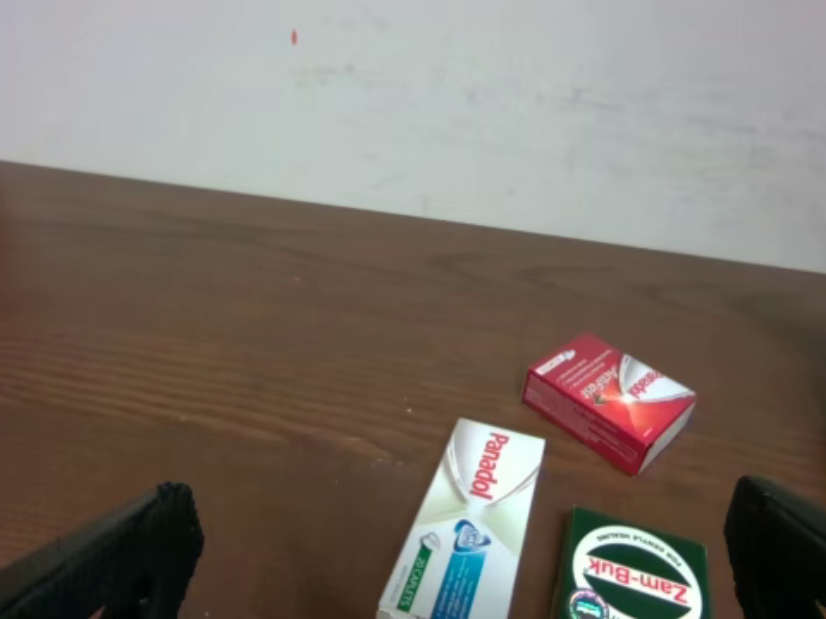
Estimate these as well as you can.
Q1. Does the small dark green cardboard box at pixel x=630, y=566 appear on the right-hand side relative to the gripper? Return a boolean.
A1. true

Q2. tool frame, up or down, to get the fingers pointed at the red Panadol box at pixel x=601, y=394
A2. down

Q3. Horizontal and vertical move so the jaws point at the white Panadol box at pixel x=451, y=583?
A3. right by 0.1 centimetres and down by 13.1 centimetres

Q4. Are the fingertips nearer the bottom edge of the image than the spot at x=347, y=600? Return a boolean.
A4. false

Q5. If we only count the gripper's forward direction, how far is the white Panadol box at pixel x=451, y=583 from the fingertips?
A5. 8.7 centimetres

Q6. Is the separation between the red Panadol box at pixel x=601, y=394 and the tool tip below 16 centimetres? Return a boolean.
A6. false

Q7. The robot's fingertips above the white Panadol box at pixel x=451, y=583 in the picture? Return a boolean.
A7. true

